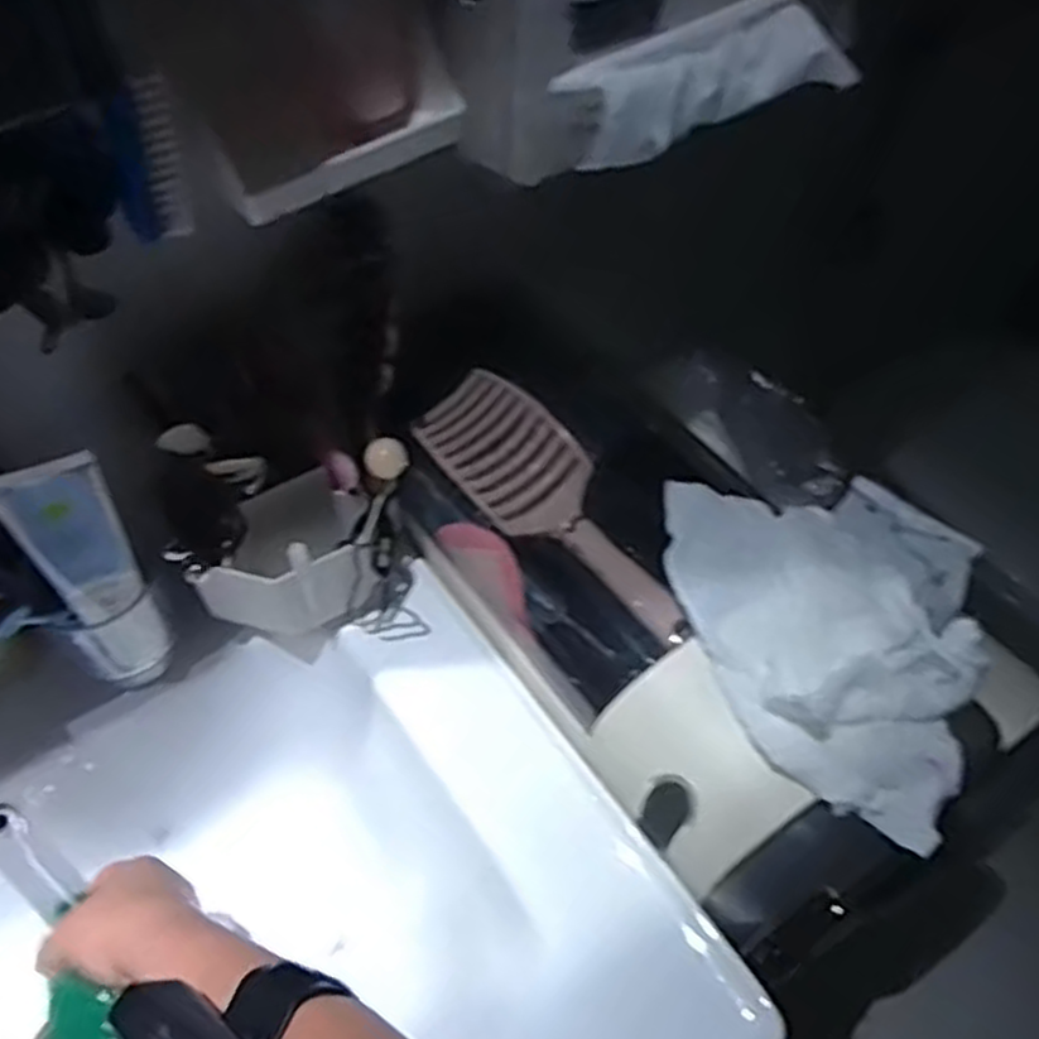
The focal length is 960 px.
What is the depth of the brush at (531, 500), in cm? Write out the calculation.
Opposite edges: (445, 397), (682, 634)
Physical span across the view ≈ 20.9 cm
Span in pixels = sqrt((682 - 445)^2 + (634 - 397)^2) = 335 px
Distance from the camera = focal length * physical span / span in pixels = 960 * 20.9 / 335 = 59.9 cm
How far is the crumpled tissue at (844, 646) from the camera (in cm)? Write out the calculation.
Opposite edges: (896, 510), (896, 846)
Physical span across the view ≈ 17.6 cm
Span in pixels = 846 - 510 = 336 px
Distance from the camera = focal length * physical span / span in pixels = 960 * 17.6 / 336 = 50.3 cm
